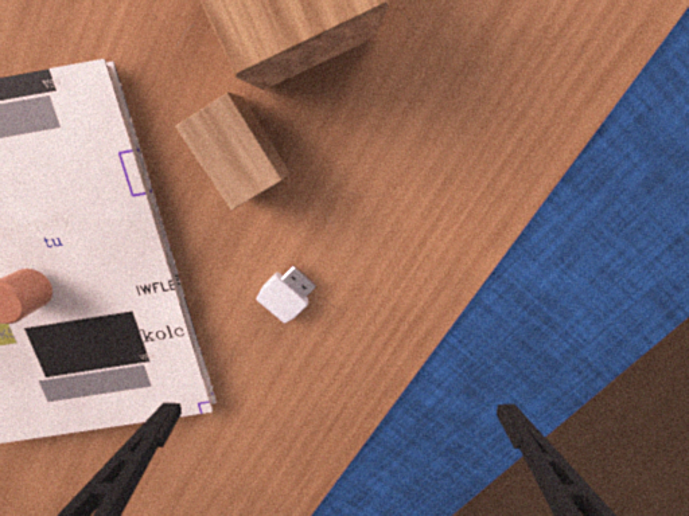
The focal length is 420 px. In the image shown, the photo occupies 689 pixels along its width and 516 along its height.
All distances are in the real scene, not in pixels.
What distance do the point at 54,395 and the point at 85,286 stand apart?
7.4 cm

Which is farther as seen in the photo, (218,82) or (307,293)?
(307,293)

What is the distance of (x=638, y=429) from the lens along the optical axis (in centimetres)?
136.6

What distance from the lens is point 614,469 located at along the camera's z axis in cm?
141.4

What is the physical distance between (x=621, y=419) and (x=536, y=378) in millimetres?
1408

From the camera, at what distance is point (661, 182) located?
0.23 metres

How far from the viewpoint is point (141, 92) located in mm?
206

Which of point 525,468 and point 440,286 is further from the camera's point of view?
point 525,468

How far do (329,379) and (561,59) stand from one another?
0.690 ft

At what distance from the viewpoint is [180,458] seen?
272 mm

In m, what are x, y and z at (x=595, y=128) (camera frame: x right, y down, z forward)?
(0.127, -0.065, 0.214)

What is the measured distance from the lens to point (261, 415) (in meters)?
0.26

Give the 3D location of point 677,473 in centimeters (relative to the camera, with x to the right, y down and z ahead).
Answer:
(111.9, 72.6, 142.3)

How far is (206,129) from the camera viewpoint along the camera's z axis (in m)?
0.18

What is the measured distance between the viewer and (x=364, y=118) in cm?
21.1

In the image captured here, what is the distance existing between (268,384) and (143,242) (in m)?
0.11

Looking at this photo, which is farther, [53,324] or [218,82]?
[53,324]
